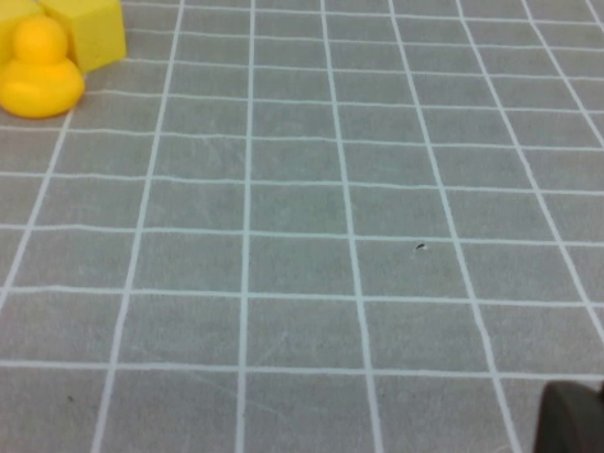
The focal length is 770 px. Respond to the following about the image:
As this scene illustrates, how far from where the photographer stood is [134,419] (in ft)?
0.91

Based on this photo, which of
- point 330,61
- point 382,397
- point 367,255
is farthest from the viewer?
point 330,61

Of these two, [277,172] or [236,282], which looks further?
[277,172]

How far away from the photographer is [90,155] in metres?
0.39

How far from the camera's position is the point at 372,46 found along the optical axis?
1.665ft

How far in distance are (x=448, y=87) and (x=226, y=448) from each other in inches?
11.32

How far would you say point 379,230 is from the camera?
370 mm

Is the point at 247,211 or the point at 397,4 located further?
the point at 397,4

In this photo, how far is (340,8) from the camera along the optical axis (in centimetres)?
54.4

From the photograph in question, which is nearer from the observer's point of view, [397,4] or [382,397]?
[382,397]

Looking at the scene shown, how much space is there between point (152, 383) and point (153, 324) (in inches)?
1.14

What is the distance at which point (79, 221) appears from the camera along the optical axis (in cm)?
35.2

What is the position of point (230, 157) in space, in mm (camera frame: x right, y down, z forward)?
(-37, -36, 401)

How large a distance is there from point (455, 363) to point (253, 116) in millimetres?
188

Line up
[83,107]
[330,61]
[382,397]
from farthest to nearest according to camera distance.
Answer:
[330,61], [83,107], [382,397]

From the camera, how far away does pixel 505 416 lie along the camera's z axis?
296 millimetres

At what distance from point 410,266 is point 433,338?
0.04 metres

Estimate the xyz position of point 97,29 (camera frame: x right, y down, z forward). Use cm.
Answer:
(-11.5, -11.1, 43.7)

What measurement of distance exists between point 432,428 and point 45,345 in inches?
5.91

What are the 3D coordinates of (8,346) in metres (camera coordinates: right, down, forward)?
(-0.112, 0.046, 0.296)

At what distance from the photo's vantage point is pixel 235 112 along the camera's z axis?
0.43 m

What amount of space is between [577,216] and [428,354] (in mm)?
131

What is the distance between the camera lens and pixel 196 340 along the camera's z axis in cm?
30.8
